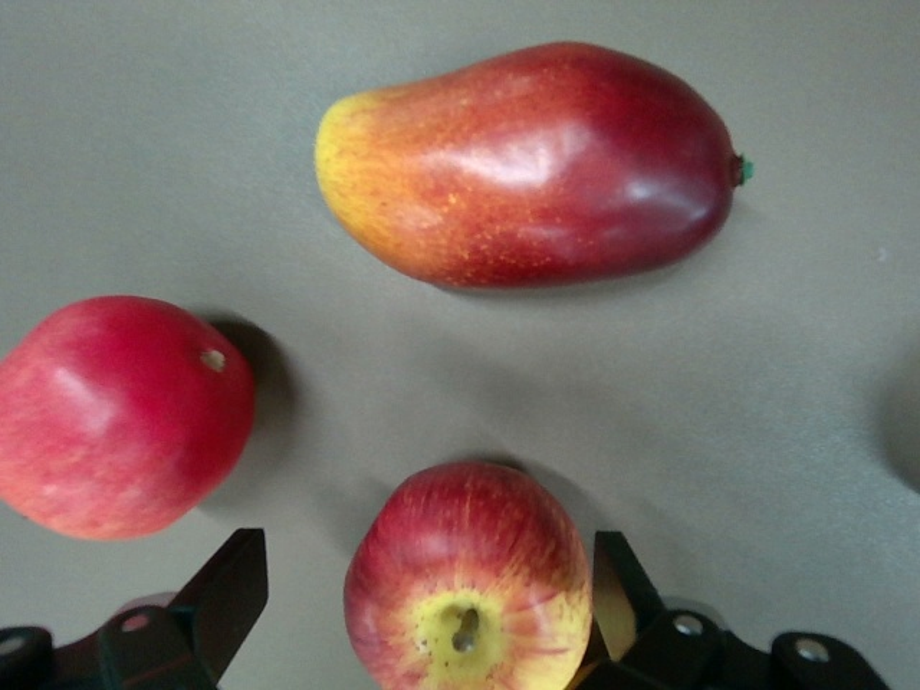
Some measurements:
1. What distance is the apple at <467, 582> from the robot's fingertips? I need it in metres. Answer in a sentence.
From the fingertips, the distance to the apple at <467, 582> comes to 0.024 m.
